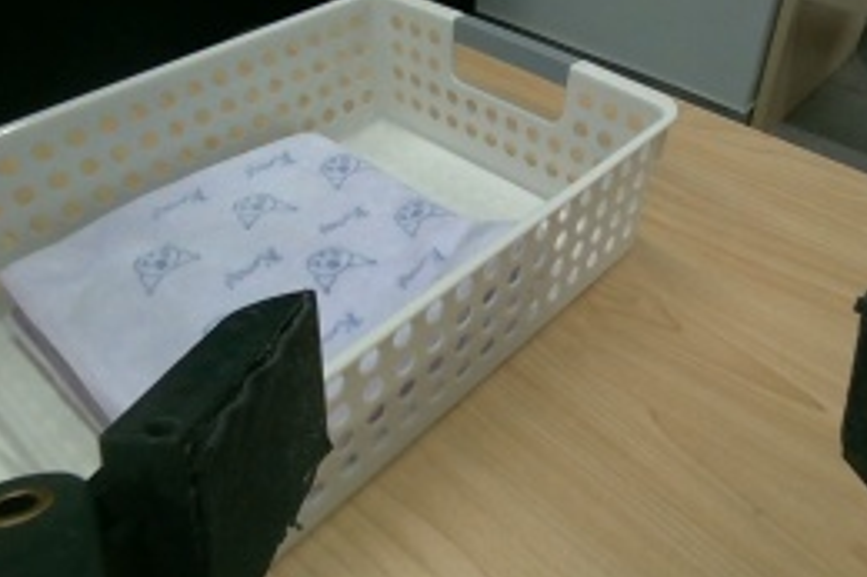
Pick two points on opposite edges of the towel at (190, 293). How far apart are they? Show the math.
True size ≈ 18.1 cm
Edge pixels: (38, 355), (428, 199)
Apparent size = √((428 - 38)² + (355 - 199)²) = 420 px
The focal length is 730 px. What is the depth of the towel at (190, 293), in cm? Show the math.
Distance from the camera = focal length × true size / apparent size = 730 × 18.1 / 420 = 31.5 cm
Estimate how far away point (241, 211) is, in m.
0.346
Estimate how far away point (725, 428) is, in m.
0.300
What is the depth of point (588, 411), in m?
0.305
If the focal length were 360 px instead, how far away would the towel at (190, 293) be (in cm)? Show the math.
Distance from the camera = focal length × true size / apparent size = 360 × 18.1 / 420 = 15.5 cm
